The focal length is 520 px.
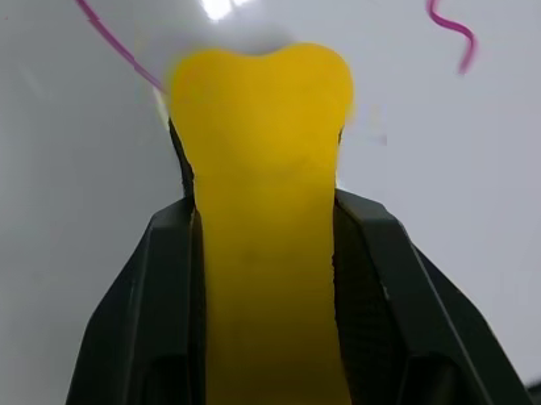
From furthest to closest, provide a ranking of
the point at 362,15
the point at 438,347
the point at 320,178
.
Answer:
the point at 362,15 → the point at 320,178 → the point at 438,347

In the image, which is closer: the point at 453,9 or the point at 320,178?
the point at 320,178

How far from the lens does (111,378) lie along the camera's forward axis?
0.061 metres

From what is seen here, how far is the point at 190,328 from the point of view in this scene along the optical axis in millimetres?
66

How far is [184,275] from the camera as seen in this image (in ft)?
0.232

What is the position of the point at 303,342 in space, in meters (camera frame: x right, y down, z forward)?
(0.005, 0.023, 0.089)

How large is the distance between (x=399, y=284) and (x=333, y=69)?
0.040 metres

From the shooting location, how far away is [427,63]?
0.459ft

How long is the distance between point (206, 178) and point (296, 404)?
0.040 metres

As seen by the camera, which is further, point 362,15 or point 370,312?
point 362,15

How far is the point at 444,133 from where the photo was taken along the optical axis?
143 mm

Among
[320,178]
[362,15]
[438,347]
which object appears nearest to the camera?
[438,347]

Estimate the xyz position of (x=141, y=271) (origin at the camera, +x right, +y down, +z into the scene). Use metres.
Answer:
(-0.018, 0.010, 0.071)

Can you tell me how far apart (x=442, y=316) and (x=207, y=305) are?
37 millimetres

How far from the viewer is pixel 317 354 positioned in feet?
0.294

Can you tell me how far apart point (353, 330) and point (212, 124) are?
40mm

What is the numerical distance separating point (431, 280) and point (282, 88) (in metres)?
0.040

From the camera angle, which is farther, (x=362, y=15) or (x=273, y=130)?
(x=362, y=15)

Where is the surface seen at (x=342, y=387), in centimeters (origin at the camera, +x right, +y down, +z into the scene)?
(1.2, 3.0, 8.9)

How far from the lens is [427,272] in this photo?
0.075m

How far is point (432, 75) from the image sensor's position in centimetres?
14.1

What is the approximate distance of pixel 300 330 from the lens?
8.9 centimetres
